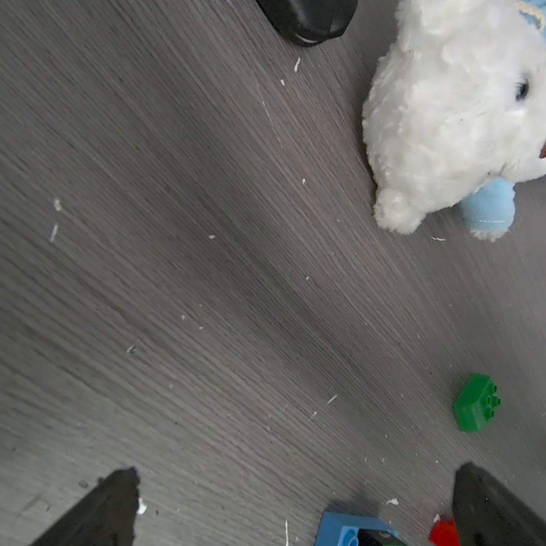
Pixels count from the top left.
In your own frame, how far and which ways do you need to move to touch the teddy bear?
The fingertips need to go 100 mm right, 89 mm up and 144 mm forward.
